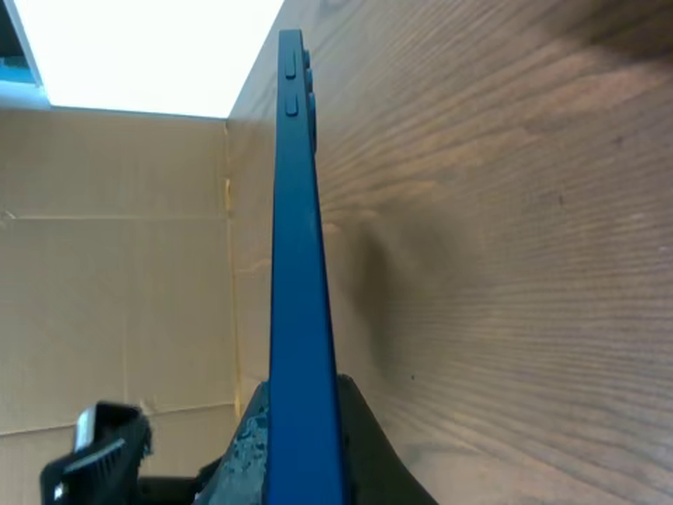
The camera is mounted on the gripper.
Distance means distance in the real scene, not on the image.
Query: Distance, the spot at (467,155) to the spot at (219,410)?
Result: 74.9 centimetres
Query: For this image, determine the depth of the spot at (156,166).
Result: 87.6 centimetres
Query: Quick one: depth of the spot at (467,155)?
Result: 30.6 centimetres
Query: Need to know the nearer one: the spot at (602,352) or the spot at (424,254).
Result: The spot at (602,352)
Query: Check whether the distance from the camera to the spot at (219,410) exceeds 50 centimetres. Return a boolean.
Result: True
